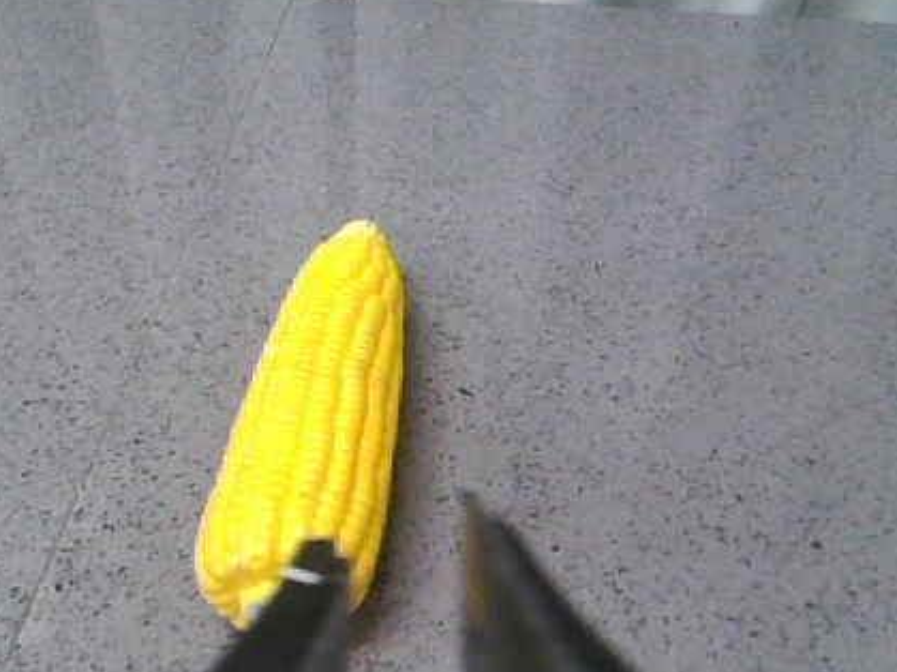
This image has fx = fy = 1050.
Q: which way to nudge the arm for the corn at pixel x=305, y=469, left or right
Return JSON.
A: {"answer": "left"}
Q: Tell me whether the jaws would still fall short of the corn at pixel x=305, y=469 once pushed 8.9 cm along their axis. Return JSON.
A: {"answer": true}
